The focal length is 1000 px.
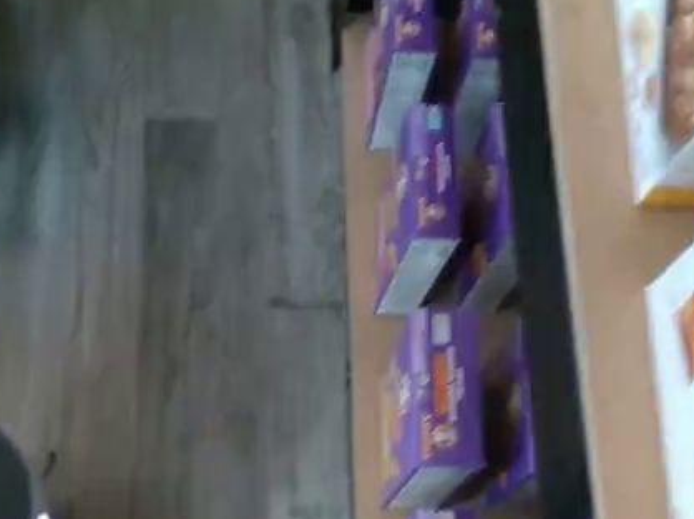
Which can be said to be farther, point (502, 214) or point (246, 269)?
point (246, 269)

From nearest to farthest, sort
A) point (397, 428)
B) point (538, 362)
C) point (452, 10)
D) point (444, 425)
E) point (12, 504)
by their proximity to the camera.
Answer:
point (538, 362)
point (12, 504)
point (444, 425)
point (397, 428)
point (452, 10)

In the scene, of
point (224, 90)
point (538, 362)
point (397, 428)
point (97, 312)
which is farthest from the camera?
point (224, 90)

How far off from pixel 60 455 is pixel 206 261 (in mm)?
262

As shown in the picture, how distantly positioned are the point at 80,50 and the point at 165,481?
54.5 centimetres

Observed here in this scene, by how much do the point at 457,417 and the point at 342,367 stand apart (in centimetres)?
30.8

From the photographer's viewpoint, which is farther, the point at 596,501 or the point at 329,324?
the point at 329,324

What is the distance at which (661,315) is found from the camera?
1.196ft

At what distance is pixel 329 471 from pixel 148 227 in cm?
34.7

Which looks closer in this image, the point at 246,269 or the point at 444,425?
the point at 444,425

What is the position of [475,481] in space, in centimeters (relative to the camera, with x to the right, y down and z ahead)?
(12.5, 21.5, 96.2)

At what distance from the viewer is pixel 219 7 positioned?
4.245 ft

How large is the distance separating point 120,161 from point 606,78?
858 mm

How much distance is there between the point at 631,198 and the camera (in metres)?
0.40

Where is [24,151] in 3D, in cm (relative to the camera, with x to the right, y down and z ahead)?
(-37.3, -12.5, 118.2)

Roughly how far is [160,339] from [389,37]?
0.41 m

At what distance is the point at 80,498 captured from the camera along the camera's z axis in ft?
3.37

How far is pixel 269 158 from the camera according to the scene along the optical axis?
1.21 m

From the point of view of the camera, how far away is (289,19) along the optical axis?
4.253ft

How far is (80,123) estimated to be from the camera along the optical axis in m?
1.21

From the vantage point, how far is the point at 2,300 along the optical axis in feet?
3.62

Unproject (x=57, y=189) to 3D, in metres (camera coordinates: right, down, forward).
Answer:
(-0.331, -0.080, 1.166)

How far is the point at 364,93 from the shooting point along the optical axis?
1187 mm
